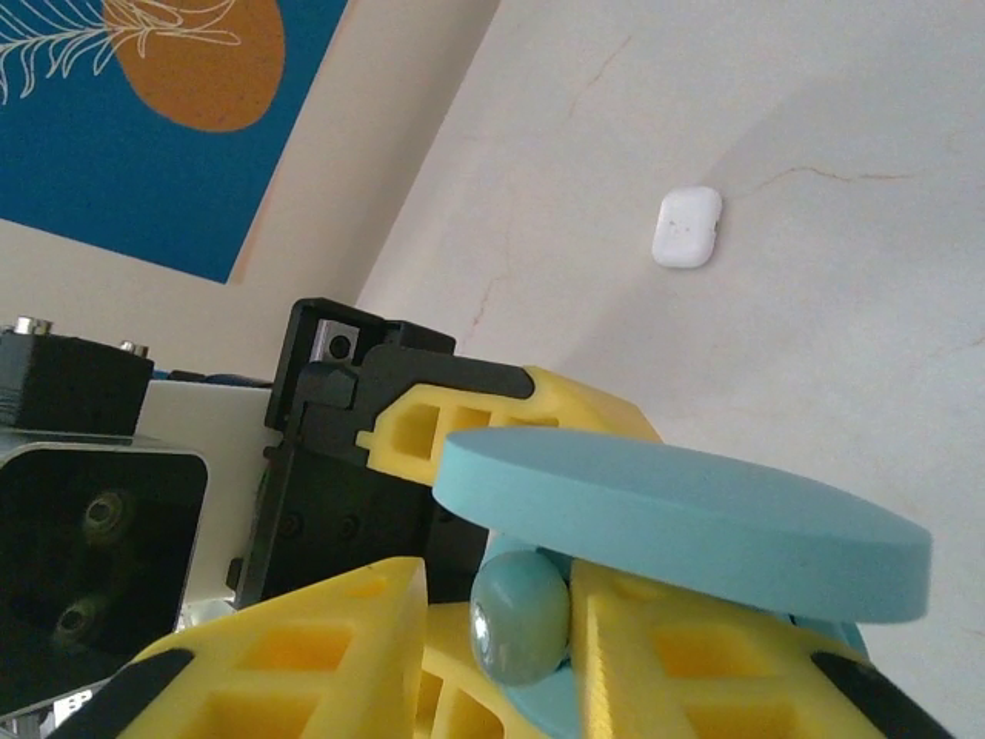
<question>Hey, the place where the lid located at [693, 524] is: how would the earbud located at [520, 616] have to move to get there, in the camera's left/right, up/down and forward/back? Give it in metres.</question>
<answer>Right 0.015 meters, up 0.020 meters and back 0.026 meters</answer>
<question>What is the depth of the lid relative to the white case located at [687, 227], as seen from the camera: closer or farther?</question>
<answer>Closer</answer>
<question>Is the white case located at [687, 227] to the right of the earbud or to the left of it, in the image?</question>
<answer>Right</answer>
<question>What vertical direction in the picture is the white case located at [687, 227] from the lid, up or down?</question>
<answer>Up</answer>
